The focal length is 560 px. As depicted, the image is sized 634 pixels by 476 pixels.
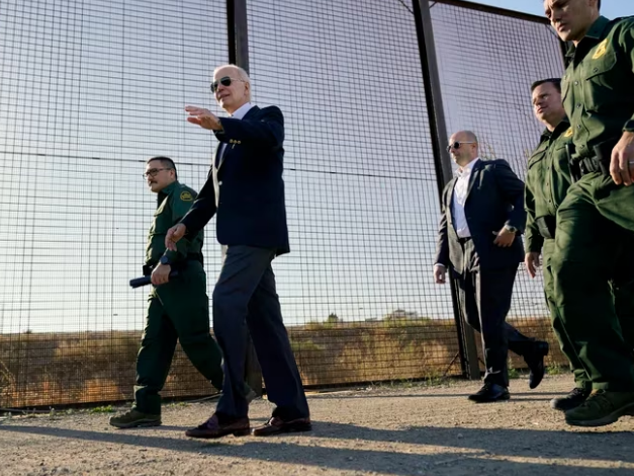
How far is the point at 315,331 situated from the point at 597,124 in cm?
319

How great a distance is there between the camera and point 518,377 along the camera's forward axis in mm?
5459

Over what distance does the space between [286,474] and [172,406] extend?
2.81 metres

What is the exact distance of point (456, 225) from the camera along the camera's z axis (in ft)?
13.1

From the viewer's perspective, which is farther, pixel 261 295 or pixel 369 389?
pixel 369 389

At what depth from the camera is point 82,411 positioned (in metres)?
4.06

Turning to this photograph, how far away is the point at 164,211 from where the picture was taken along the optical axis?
11.3 feet

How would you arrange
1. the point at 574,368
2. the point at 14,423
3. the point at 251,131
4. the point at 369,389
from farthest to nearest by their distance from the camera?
1. the point at 369,389
2. the point at 14,423
3. the point at 574,368
4. the point at 251,131

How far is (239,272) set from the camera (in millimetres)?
2379

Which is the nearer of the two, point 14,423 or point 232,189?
point 232,189

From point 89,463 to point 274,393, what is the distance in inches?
31.9

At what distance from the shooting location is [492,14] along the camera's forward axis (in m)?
6.26

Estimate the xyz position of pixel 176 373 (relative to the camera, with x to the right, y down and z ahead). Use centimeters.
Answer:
(-119, 114, 472)

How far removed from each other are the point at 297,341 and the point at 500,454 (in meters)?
3.21

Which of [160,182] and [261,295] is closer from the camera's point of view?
[261,295]

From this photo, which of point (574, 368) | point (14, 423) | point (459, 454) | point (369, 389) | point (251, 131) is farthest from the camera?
point (369, 389)

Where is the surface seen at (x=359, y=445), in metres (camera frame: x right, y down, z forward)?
(0.16, 0.77, 2.10)

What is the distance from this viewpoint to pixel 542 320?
19.1 ft

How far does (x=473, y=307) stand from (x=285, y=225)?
184cm

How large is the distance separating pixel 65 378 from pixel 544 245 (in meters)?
3.44

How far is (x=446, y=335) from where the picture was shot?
539 centimetres

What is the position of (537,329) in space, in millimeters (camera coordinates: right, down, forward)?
(2256, 937, 5811)

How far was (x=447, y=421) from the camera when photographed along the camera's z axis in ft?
8.81
